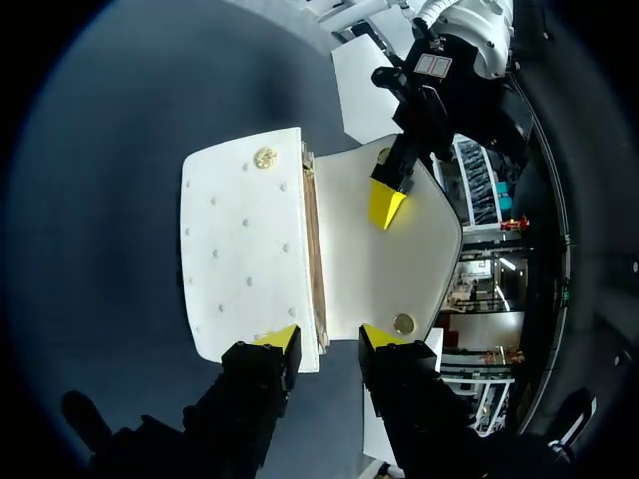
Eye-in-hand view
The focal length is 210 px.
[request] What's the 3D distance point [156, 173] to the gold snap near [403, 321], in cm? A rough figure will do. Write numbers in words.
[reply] twenty-nine centimetres
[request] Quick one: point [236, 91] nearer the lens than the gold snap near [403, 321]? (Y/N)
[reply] N
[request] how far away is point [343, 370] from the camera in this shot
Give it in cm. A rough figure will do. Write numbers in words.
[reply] thirty-eight centimetres
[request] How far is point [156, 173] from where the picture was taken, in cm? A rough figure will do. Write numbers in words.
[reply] sixteen centimetres
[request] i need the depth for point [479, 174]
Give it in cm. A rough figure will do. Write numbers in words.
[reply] one hundred ninety-five centimetres
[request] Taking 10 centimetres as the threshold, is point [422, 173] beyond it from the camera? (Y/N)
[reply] Y
